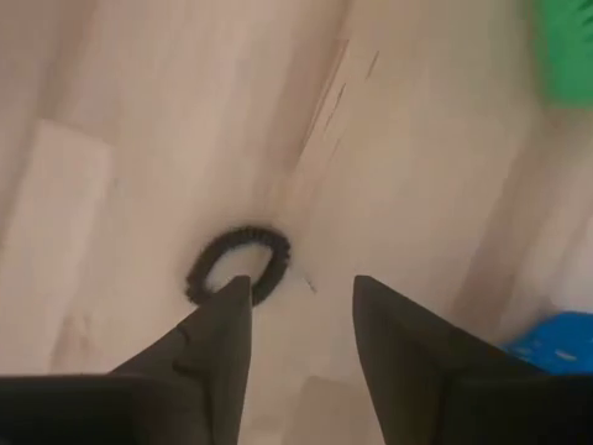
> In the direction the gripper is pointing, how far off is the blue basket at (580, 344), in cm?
Approx. 6.5cm.
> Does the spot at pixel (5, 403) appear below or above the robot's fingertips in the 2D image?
In the 2D image, the spot at pixel (5, 403) is below the robot's fingertips.
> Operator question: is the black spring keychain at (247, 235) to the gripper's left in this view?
Yes
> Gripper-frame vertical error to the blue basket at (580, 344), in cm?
Move 6.7cm down.
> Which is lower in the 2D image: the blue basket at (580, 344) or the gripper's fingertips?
In the 2D image, the blue basket at (580, 344) appears lower than the gripper's fingertips.
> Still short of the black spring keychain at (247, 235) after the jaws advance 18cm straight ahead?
No
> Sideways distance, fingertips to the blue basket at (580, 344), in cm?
Close to 14.2cm right.
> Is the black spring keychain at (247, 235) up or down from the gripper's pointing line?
Move the gripper down.
